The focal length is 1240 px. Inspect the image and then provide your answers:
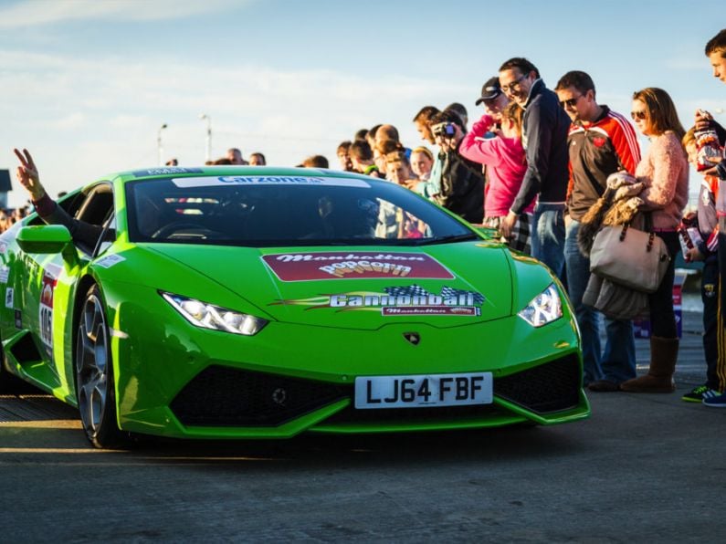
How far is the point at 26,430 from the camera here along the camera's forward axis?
5836 mm

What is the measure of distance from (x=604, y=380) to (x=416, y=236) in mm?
2032

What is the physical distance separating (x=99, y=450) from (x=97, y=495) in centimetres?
98

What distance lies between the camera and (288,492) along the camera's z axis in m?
4.22

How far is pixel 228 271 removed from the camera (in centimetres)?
496

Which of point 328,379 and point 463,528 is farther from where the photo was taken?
point 328,379

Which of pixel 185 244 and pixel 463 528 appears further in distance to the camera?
pixel 185 244

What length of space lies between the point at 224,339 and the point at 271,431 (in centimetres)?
39

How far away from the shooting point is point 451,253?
5445 millimetres

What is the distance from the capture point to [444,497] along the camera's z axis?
410cm

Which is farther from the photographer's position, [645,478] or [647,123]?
[647,123]

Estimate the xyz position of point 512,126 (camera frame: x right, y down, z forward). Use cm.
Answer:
(101, -98, 831)

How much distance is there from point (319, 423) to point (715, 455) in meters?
1.63

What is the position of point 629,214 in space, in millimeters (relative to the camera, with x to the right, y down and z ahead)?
(1515, -324, 7023)

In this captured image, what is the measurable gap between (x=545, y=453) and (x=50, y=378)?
2.60 m

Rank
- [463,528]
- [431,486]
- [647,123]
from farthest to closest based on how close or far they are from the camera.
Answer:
1. [647,123]
2. [431,486]
3. [463,528]

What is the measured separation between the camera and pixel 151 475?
4594 mm

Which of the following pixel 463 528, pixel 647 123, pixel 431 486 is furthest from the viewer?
pixel 647 123

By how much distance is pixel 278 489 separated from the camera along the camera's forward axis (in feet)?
14.0

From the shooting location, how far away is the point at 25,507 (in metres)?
4.02

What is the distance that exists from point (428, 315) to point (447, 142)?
4115 mm

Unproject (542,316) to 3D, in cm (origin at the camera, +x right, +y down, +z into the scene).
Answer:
(74, 18, 507)

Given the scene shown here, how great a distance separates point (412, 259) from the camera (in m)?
5.25
